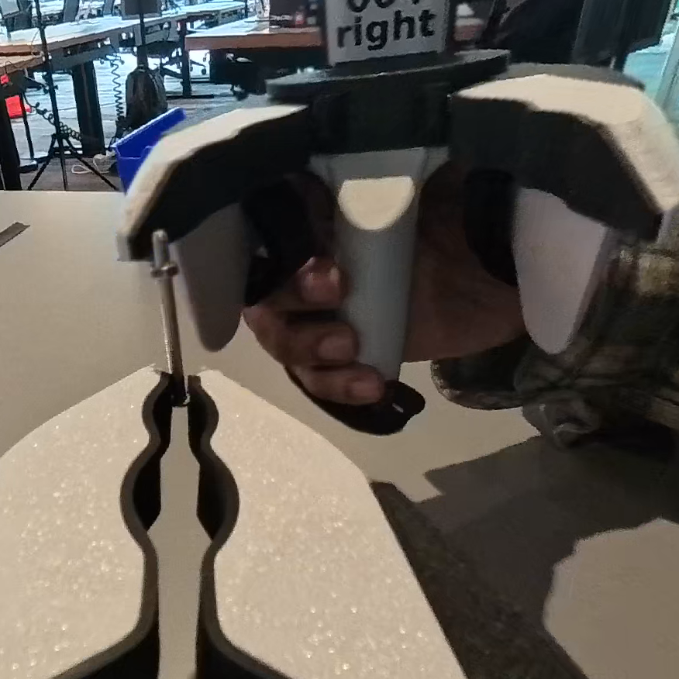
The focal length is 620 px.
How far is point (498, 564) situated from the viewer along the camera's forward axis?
0.294 meters

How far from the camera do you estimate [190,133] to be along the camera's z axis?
165mm

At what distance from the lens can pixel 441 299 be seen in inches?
9.95

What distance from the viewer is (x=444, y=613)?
0.249 feet

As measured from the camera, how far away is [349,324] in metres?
0.217

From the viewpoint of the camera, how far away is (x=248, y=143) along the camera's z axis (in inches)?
6.37

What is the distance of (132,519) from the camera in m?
0.080
